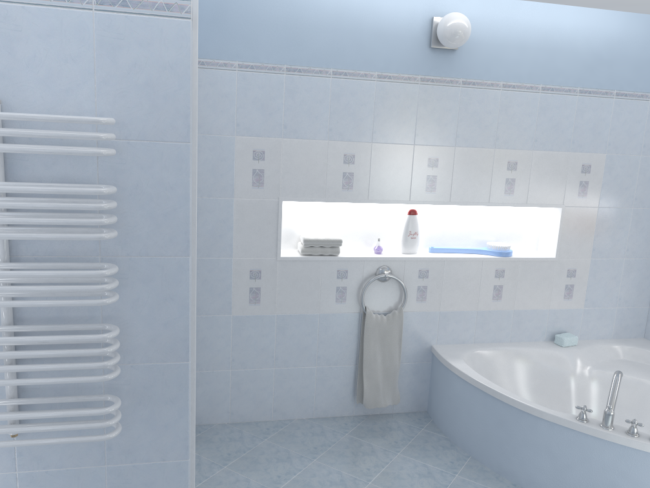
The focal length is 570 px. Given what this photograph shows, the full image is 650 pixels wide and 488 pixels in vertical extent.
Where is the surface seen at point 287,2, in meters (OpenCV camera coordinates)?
(-0.19, -1.25, 2.98)

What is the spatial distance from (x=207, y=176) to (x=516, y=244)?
6.71 feet

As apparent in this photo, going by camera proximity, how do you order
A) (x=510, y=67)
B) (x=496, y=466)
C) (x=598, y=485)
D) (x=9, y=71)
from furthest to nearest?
(x=510, y=67)
(x=496, y=466)
(x=598, y=485)
(x=9, y=71)

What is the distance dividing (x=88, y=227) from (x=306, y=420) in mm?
2246

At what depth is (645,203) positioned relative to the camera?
3.69 m

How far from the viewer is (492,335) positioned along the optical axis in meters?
3.64

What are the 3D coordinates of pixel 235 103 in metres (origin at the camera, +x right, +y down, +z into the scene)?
(-0.47, -0.74, 3.02)

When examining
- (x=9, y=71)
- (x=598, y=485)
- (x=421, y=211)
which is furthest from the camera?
(x=421, y=211)

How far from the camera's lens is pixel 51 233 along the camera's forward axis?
5.13 ft

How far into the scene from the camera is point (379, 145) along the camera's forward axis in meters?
3.23

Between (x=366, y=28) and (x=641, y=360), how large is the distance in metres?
2.70

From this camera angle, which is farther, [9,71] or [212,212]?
[212,212]

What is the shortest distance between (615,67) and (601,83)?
126 millimetres

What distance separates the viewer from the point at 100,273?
152 cm

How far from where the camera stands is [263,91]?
3.04 m

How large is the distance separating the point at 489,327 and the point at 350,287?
970mm

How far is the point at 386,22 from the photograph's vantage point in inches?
122

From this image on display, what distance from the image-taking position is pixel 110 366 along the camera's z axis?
1661mm

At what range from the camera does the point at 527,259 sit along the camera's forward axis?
3.58 metres

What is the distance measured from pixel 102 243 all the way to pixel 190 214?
0.26 meters

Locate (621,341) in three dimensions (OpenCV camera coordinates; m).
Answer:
(1.97, 0.65, 3.81)

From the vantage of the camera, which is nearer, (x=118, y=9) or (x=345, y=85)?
(x=118, y=9)
